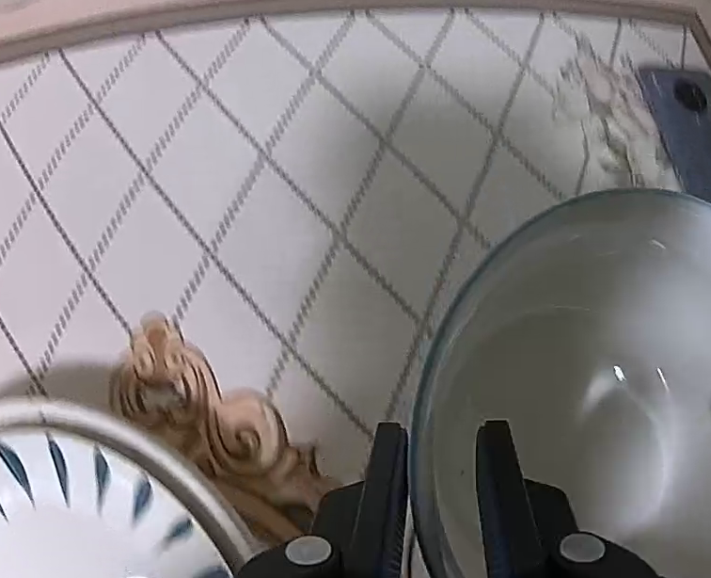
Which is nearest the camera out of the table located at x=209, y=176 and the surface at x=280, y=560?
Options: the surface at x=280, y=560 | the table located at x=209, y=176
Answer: the surface at x=280, y=560
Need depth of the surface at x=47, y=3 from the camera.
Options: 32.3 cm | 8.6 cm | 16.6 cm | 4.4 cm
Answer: 32.3 cm
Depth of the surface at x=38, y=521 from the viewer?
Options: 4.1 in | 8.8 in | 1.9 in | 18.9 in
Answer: 8.8 in
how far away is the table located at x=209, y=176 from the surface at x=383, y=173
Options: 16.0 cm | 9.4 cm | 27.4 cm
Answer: 9.4 cm
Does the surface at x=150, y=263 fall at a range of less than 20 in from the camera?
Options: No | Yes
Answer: Yes
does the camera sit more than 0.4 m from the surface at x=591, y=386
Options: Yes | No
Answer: No
